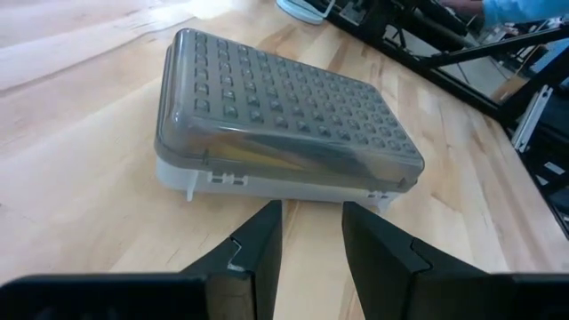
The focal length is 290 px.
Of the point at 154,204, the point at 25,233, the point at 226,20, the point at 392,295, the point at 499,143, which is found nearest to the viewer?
the point at 392,295

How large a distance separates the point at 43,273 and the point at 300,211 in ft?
0.46

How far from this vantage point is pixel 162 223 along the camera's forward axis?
15.8 cm

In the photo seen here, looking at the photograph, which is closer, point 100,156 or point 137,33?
point 100,156

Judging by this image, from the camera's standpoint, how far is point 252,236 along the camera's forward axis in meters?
0.07

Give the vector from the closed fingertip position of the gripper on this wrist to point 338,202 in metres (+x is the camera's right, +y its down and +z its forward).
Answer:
(0.029, 0.010, 0.109)

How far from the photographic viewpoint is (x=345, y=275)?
0.596 ft

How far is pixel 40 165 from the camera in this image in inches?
5.95

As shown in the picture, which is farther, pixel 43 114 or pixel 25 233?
pixel 43 114

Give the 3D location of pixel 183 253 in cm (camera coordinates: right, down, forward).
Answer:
(-5.5, 4.8, 15.2)

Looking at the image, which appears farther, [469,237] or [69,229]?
[469,237]

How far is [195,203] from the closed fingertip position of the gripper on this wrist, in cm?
9.2

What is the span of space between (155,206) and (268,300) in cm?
11.2

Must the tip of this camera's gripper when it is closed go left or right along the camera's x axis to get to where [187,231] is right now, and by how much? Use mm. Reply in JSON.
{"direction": "left", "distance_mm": 66}

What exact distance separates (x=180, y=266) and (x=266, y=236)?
94 mm

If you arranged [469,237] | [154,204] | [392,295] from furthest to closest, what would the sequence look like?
[469,237] → [154,204] → [392,295]

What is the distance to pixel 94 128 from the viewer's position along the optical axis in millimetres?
178

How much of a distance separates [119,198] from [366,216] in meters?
0.14

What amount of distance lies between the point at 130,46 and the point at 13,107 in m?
0.11

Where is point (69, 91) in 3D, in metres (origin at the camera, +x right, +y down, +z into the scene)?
(-0.146, -0.049, 0.192)

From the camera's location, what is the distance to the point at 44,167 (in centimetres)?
15.1

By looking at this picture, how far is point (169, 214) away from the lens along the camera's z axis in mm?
163

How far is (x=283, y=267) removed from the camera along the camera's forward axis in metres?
0.17

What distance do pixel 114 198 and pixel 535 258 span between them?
36.3 cm

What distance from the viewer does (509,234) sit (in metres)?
0.29

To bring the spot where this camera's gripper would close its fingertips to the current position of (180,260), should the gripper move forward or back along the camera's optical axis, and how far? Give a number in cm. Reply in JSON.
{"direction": "forward", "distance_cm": 4.0}

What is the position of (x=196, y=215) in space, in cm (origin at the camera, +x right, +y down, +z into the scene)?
(-5.3, 3.1, 16.8)
